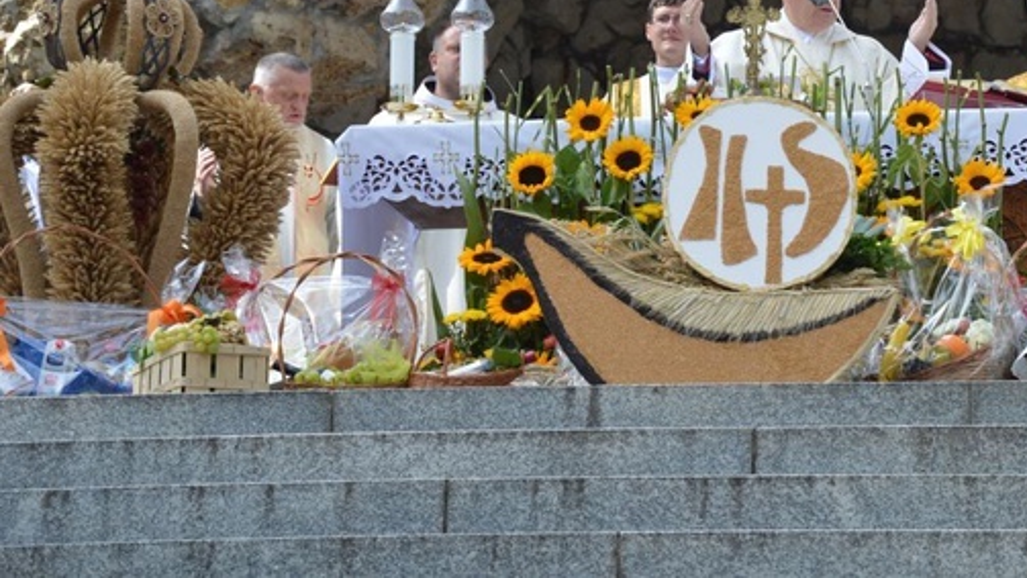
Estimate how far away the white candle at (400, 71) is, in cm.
1358.3
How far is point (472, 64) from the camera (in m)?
13.39
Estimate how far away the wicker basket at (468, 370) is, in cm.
1145.3
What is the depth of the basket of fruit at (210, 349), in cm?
1103.9
